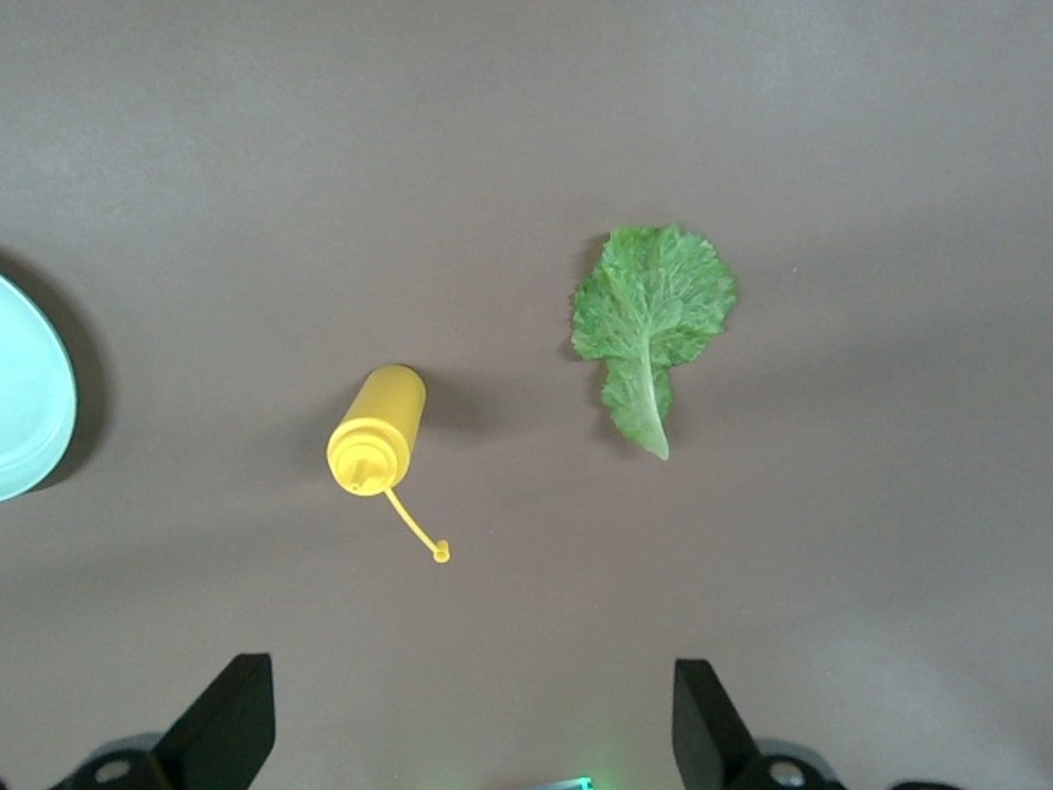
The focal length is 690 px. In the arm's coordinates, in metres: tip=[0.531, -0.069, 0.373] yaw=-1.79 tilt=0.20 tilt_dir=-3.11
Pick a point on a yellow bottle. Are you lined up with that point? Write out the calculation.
Yellow bottle: pixel (373, 439)
Spot straight below the gripper: (479, 353)
Offset right in the picture: about -0.060 m
Offset up in the picture: about -0.017 m
Picture right, in the arm's axes = (cos(yaw), sin(yaw)) = (cos(-1.79), sin(-1.79)) = (-0.217, -0.976)
Picture up, in the arm's axes = (-sin(yaw), cos(yaw)) = (0.976, -0.217)
Move = offset right * picture right + offset up * picture up = -0.060 * (-0.217, -0.976) + (-0.017) * (0.976, -0.217) = (-0.004, 0.062) m
New position = tip + move = (0.531, -0.069) + (-0.004, 0.062) = (0.527, -0.007) m
Length of the move = sqrt((-0.004)^2 + 0.062^2) = 0.062 m
Lined up (within 0.02 m)? 0.062 >= 0.02, so no
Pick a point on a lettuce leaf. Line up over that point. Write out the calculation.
Lettuce leaf: pixel (655, 298)
Spot straight below the gripper: (479, 353)
Offset right in the picture: about 0.129 m
Offset up in the picture: about 0.043 m
Picture right, in the arm's axes = (cos(yaw), sin(yaw)) = (cos(-1.79), sin(-1.79)) = (-0.217, -0.976)
Picture up, in the arm's axes = (-sin(yaw), cos(yaw)) = (0.976, -0.217)
Move = offset right * picture right + offset up * picture up = 0.129 * (-0.217, -0.976) + 0.043 * (0.976, -0.217) = (0.014, -0.135) m
New position = tip + move = (0.531, -0.069) + (0.014, -0.135) = (0.545, -0.204) m
Length of the move = sqrt(0.014^2 + (-0.135)^2) = 0.136 m
Lined up to begin with (within 0.02 m)? 0.136 >= 0.02, so no
